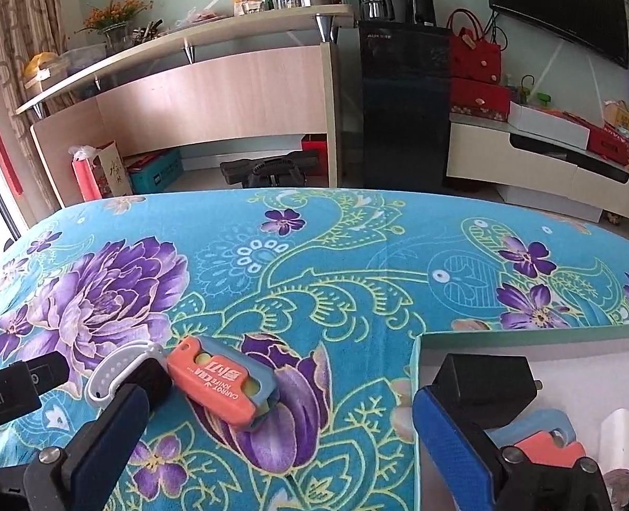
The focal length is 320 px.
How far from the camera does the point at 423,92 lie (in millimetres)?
992

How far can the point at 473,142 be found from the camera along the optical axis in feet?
3.556

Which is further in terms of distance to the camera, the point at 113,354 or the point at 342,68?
the point at 342,68

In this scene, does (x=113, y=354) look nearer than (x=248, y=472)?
No

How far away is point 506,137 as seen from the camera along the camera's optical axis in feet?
3.397

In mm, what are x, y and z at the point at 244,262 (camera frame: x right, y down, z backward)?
(-61, 6, -270)

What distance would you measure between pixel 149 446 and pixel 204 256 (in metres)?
0.180

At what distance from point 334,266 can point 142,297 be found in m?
0.168

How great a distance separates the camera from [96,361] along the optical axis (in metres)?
0.191

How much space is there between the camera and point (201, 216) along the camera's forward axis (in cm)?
34.3

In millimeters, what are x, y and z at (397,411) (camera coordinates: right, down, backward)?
(50, 88, -163)

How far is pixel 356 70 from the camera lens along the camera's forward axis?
1217mm

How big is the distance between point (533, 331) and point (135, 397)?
218mm

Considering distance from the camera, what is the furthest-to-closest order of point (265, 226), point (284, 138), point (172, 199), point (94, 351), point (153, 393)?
point (284, 138) → point (172, 199) → point (265, 226) → point (94, 351) → point (153, 393)

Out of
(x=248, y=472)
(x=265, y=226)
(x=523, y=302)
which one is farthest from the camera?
(x=265, y=226)

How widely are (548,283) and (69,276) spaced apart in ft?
1.597

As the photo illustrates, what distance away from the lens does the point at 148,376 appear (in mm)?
162

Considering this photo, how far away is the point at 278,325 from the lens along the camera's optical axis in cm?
21.8

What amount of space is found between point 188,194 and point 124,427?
37.1cm

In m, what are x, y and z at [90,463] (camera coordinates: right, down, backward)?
(-0.055, 0.051, -0.052)

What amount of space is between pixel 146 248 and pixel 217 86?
1.201 meters

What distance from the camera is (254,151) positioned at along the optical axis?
1.568 metres
